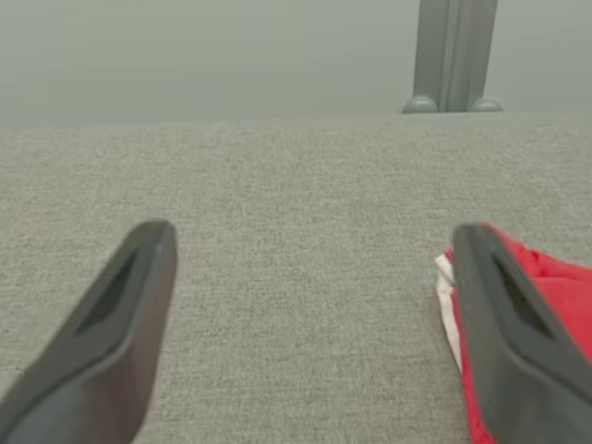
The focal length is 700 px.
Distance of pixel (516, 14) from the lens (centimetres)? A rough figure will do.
71
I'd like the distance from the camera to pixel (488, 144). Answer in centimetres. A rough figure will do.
40
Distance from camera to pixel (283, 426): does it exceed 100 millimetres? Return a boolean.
true
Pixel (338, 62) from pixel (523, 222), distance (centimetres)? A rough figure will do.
45
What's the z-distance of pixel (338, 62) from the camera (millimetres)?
741
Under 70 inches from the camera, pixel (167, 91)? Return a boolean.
true
